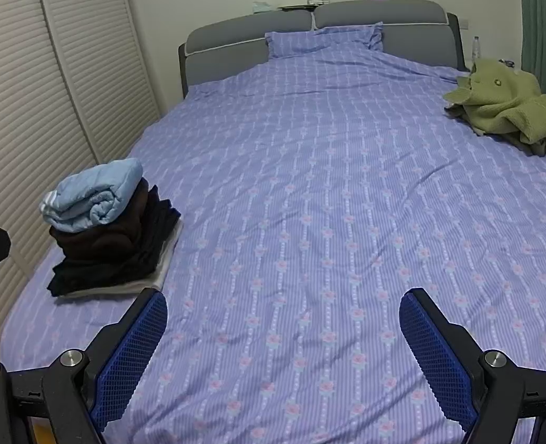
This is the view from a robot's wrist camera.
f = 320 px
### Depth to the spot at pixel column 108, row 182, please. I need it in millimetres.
599 millimetres.

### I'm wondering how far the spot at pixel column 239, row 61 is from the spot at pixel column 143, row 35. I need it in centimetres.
98.2 centimetres.

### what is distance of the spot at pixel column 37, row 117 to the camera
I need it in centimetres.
131.7 centimetres.

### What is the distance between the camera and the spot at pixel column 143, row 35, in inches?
84.0 inches.

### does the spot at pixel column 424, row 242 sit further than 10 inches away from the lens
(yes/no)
Yes.

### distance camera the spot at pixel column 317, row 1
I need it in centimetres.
180.9 centimetres.

